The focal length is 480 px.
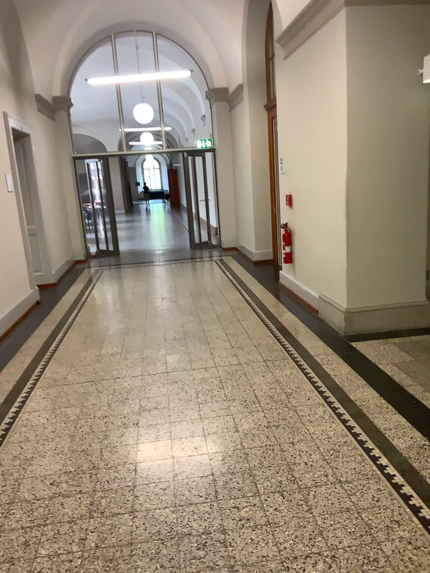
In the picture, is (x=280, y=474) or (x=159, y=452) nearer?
(x=280, y=474)

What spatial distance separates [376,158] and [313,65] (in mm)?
1158

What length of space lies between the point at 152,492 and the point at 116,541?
338 millimetres

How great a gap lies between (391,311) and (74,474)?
3.14 metres

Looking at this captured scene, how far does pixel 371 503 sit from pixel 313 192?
11.2 feet

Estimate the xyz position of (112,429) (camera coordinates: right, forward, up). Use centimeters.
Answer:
(-65, 297, -90)

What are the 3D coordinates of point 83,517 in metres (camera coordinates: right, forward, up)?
(-0.62, 2.21, -1.08)

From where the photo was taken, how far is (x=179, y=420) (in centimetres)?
303

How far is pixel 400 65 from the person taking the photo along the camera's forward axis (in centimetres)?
402

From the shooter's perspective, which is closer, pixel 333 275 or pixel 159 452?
pixel 159 452

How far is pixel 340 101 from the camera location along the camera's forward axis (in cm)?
414

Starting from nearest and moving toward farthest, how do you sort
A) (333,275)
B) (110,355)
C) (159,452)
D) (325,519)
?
(325,519) → (159,452) → (110,355) → (333,275)

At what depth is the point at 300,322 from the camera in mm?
4820

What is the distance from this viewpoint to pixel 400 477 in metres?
2.33

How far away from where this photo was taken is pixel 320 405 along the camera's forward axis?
310cm

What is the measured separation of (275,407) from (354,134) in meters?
2.43

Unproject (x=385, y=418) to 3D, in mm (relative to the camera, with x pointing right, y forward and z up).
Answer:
(1022, 2877, -808)

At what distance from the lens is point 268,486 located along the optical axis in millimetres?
2334

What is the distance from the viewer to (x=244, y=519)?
2127mm

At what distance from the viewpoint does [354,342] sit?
4219 mm

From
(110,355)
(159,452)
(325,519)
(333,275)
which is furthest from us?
(333,275)

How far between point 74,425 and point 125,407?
36cm
